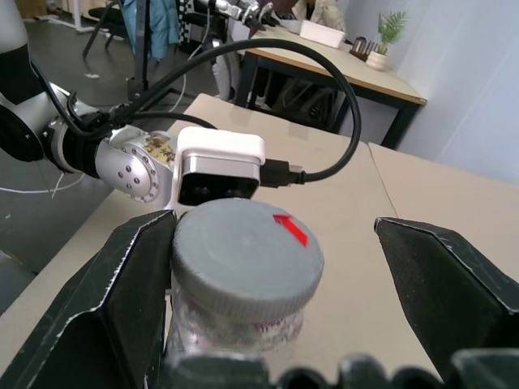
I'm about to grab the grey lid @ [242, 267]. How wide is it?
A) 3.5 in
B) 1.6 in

B)

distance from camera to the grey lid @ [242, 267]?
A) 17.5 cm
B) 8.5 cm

B)

